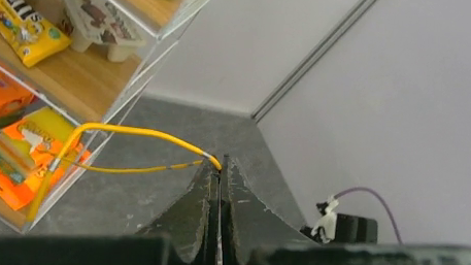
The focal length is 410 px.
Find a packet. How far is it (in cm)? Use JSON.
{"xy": [32, 36], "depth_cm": 48.6}
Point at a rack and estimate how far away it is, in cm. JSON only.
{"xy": [88, 88], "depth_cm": 52.1}
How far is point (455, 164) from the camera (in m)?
0.858
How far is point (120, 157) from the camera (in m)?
0.821
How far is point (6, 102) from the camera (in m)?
0.600
